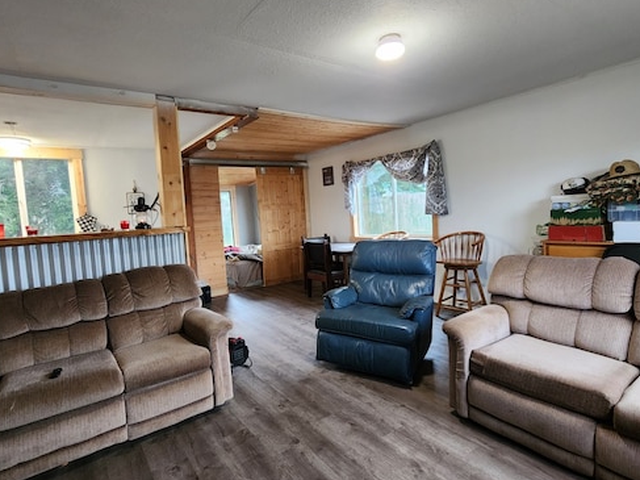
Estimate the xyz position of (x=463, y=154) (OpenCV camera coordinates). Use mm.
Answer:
(1771, -1075, 4372)

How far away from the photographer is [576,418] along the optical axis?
5.65 ft

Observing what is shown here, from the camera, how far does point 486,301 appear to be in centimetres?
419

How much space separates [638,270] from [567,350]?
0.63m

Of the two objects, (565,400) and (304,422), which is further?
(304,422)

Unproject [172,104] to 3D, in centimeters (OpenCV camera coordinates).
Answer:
(-140, -129, 313)

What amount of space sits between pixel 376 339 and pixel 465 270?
183 cm

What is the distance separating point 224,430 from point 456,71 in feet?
11.0

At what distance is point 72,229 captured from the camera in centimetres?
488

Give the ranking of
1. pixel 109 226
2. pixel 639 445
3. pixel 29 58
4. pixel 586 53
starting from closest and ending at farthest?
pixel 639 445
pixel 29 58
pixel 586 53
pixel 109 226

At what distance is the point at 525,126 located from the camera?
382cm

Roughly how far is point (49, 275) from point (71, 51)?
5.42 ft

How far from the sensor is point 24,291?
227 centimetres

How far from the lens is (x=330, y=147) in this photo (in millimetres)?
6235

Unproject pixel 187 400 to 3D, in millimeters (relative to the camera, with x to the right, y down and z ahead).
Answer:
(-879, 1049, 2207)

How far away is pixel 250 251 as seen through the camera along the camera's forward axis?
7174 millimetres

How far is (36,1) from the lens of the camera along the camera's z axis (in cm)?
161

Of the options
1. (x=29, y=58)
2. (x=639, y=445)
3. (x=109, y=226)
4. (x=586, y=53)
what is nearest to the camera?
(x=639, y=445)

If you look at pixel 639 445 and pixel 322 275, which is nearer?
pixel 639 445

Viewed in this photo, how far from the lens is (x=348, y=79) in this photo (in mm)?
3023

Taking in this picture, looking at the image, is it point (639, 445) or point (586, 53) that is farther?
point (586, 53)

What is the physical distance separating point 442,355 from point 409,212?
2529 mm

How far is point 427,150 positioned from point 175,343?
3851 millimetres
